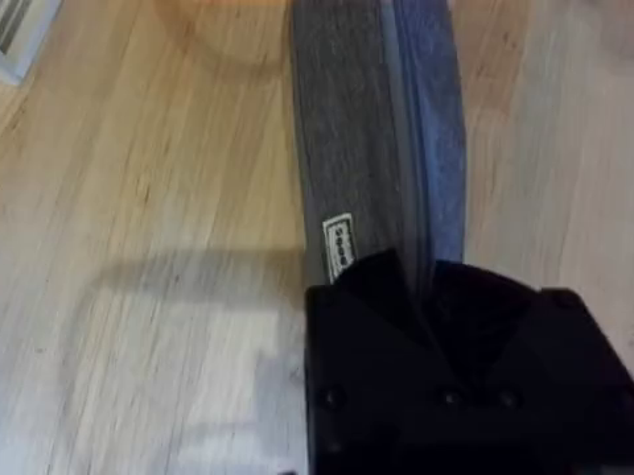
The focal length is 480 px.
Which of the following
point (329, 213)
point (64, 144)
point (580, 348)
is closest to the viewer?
point (580, 348)

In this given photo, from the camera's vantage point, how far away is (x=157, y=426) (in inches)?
9.99

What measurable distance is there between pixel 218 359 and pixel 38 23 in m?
0.220

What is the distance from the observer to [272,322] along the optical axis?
266 millimetres

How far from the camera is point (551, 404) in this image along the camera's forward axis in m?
0.107

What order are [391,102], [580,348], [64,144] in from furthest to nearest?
1. [64,144]
2. [391,102]
3. [580,348]

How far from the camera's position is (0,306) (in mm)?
257

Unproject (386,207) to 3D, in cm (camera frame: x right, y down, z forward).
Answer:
(2.8, -1.2, 19.6)

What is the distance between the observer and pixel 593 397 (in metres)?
0.108

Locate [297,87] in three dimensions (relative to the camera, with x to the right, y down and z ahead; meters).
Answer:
(-0.010, -0.078, 0.251)

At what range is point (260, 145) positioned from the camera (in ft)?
0.915

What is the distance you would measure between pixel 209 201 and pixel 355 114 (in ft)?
0.349

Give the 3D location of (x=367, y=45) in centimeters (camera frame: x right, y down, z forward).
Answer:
(2.1, -7.9, 20.1)

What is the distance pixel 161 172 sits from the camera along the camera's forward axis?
273 millimetres

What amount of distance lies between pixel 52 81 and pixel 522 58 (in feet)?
0.920

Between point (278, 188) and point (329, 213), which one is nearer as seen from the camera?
point (329, 213)

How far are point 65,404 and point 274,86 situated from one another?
21.3cm

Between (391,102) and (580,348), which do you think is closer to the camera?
(580,348)

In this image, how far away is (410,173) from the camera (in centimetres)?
18.8

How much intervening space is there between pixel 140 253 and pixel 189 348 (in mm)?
60

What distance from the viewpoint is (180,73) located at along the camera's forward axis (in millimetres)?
282

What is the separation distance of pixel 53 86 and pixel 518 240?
28.4cm

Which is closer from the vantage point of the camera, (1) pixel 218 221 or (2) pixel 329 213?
(2) pixel 329 213
